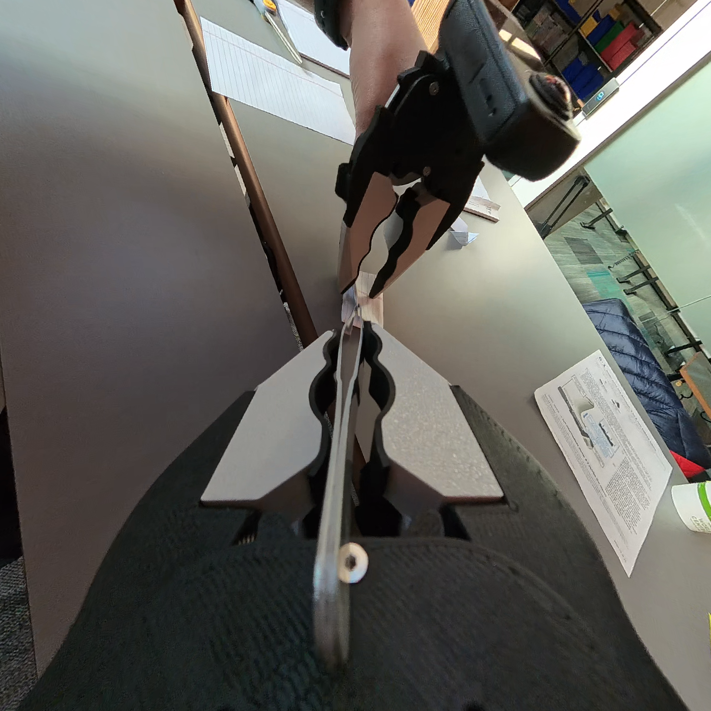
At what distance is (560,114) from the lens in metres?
0.125

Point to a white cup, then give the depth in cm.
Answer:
[692,511], 43.0 cm

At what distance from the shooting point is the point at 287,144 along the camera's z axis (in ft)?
1.081

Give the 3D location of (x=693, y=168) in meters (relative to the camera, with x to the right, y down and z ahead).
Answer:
(1.561, -0.866, 1.379)

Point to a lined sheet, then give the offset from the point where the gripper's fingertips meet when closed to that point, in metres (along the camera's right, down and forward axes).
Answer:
(269, 84), offset (-0.101, -0.310, 0.203)

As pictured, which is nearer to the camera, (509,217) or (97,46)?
(97,46)

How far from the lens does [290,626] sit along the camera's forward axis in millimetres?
43

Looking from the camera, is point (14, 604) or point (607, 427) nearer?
point (607, 427)

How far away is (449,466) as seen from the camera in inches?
2.78

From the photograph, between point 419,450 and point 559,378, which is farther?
point 559,378

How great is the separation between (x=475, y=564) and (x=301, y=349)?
205 mm

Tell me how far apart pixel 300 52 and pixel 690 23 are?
1.994m

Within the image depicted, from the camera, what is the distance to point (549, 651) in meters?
0.041

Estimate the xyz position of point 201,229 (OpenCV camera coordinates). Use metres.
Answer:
(-0.122, -0.100, 0.236)

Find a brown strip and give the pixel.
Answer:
[261, 200]

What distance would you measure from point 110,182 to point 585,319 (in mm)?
697

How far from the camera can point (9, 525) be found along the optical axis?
0.159 metres

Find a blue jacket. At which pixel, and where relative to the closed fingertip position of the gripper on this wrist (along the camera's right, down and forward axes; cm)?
(634,365), offset (71.3, 3.9, 60.6)

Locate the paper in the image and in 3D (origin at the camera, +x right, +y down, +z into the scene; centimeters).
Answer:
[375,307], at (1.9, -4.6, 28.9)

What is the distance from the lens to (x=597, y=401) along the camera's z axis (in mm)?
454

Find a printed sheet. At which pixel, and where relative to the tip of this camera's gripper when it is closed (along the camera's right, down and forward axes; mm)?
(604,442), offset (348, 135, 262)

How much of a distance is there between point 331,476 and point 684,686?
1.702 feet

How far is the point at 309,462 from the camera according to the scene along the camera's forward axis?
0.072 meters
